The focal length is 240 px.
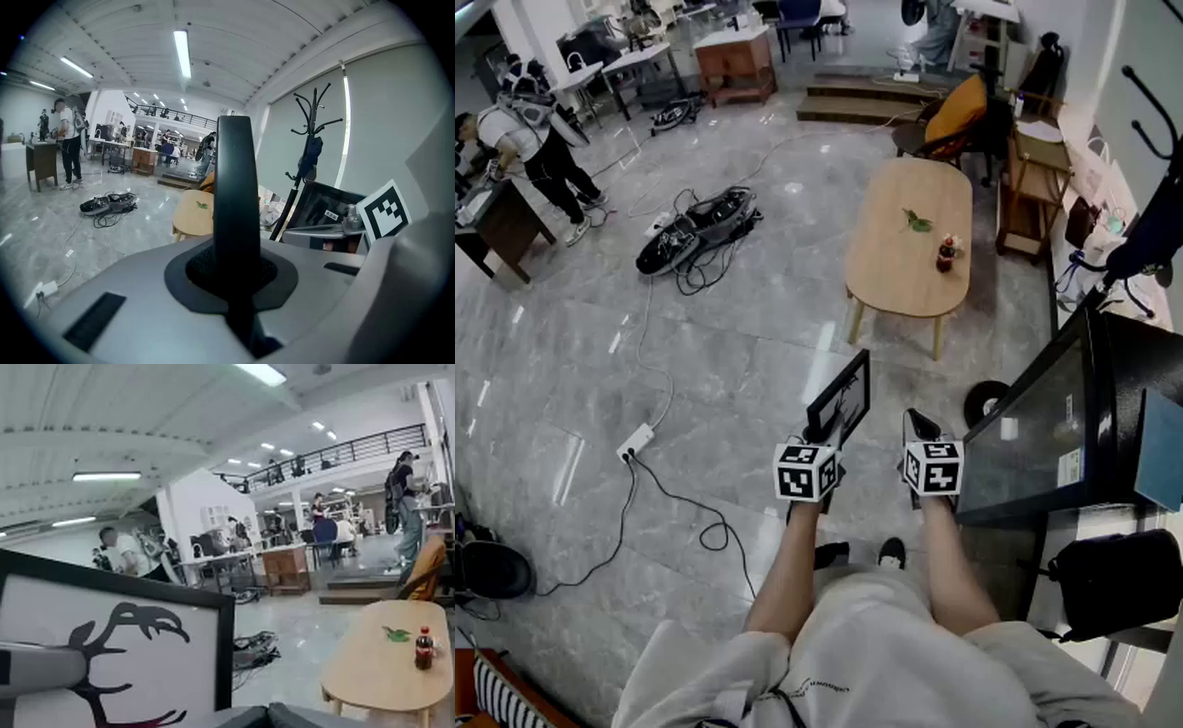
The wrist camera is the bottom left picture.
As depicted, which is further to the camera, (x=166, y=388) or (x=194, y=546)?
(x=194, y=546)

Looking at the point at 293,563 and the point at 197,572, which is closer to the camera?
the point at 293,563

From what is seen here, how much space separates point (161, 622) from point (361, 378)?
3.660 meters

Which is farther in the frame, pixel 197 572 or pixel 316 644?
pixel 197 572

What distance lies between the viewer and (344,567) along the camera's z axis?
3.485 m

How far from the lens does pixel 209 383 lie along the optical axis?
2679 millimetres

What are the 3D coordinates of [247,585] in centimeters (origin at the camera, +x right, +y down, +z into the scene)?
(37.3, 72.9, 440.8)

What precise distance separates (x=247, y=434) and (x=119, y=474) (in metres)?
2.281

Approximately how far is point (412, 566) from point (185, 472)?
176.20 inches

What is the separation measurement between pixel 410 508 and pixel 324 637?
2100mm

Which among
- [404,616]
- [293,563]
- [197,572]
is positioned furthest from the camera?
[197,572]

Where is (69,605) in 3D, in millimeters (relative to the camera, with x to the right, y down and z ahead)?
(-118, 39, 160)

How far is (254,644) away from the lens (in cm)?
194.4

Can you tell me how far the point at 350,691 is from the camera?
0.644m

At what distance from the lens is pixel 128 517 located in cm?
588.1

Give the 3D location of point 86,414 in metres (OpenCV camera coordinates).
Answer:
(-1.743, -1.638, 2.686)

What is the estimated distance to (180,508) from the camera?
549.8 cm

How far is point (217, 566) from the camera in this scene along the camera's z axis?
4872 millimetres

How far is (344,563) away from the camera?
3.752 m

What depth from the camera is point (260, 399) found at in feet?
10.305

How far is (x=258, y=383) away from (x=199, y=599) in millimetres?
3082

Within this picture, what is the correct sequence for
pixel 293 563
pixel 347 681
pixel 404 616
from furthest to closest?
1. pixel 293 563
2. pixel 404 616
3. pixel 347 681

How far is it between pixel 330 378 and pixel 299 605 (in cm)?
307.3
